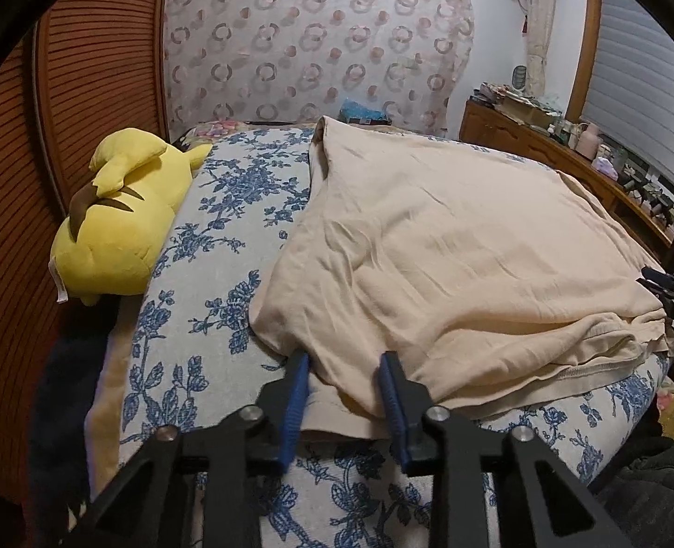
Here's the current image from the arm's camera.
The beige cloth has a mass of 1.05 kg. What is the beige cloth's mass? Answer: The beige cloth's mass is 1.05 kg.
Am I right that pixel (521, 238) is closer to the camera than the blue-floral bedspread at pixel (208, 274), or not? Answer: No.
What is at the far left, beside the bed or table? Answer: A yellow plush toy
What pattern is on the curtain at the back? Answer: Rings and dots
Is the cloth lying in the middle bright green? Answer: No, it's beige
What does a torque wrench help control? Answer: How tightly a bolt is turned
